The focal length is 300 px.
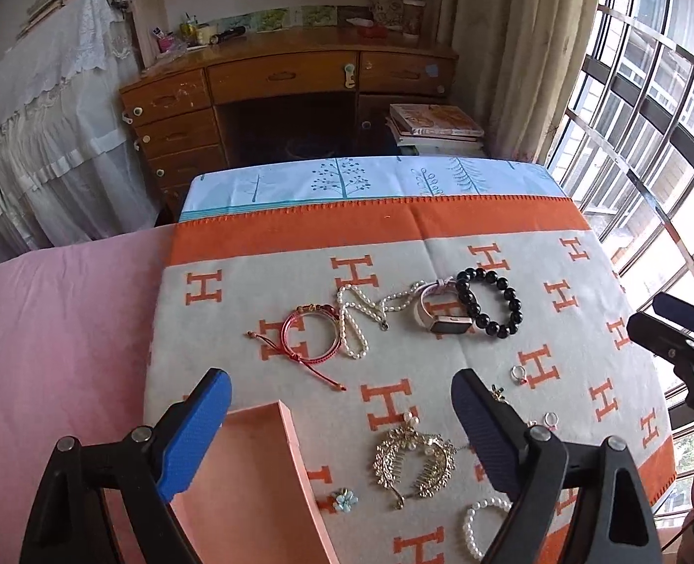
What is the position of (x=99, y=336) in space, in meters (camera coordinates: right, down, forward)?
(-0.448, 0.099, 0.407)

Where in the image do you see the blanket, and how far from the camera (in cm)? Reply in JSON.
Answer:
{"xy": [449, 269], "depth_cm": 34.3}

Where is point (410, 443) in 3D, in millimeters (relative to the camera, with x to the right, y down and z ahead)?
(57, 143, 237)

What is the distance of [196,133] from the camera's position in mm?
918

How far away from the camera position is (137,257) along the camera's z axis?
0.499 meters

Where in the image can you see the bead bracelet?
(488, 301)

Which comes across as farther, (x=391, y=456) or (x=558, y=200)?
(x=558, y=200)

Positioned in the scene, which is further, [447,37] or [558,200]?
[447,37]

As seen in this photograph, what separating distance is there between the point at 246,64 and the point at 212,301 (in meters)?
0.852

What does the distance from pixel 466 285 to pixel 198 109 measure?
3.387ft

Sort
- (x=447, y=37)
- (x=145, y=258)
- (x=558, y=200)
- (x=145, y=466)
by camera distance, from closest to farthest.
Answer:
(x=145, y=466) → (x=558, y=200) → (x=145, y=258) → (x=447, y=37)

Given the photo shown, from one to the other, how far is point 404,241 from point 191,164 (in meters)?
1.043

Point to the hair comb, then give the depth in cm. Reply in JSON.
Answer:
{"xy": [414, 459], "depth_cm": 23.0}

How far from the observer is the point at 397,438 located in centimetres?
24.0

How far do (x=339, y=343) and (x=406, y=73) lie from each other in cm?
96.0

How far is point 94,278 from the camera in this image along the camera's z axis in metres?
0.468

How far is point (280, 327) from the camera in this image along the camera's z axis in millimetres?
299

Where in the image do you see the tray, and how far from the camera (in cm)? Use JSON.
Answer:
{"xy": [252, 516], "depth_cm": 19.3}

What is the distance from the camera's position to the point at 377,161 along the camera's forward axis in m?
0.462

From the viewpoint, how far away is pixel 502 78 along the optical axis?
637 mm

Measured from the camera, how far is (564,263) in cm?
35.5
